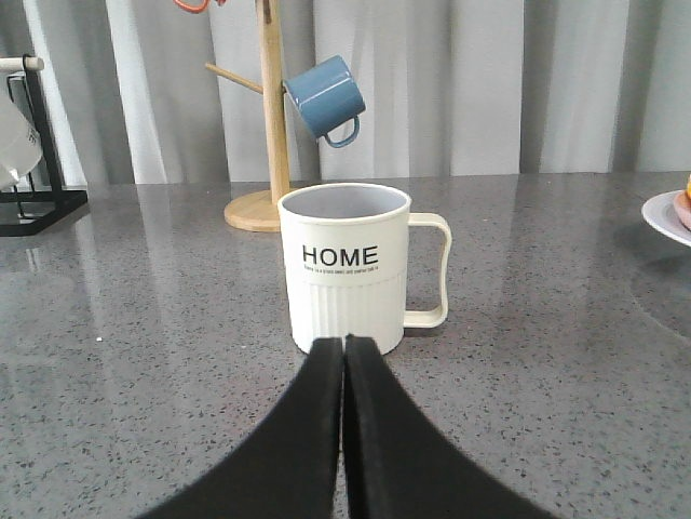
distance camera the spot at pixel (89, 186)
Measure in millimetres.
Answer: 768
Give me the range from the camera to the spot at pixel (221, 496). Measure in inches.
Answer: 2.4
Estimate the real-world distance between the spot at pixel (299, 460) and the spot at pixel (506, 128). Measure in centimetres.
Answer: 72.0
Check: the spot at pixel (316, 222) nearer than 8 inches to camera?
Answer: No
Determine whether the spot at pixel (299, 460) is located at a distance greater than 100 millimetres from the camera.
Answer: No
